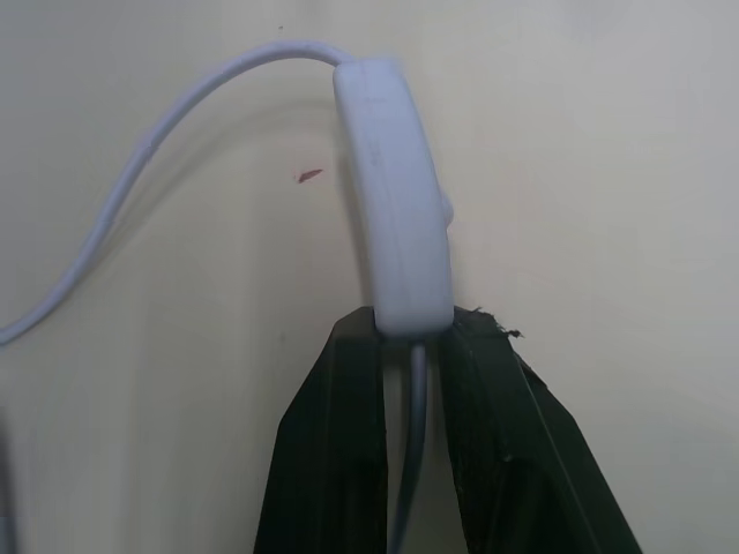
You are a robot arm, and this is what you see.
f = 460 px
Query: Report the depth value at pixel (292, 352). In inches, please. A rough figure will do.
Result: I'd say 4 in.
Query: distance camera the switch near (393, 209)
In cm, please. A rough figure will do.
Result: 8 cm or so.
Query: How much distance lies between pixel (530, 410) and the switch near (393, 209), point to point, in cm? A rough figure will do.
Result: ~4 cm
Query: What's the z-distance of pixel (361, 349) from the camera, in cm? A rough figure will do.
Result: About 8 cm from the camera.
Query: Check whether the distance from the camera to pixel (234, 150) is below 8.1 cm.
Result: no
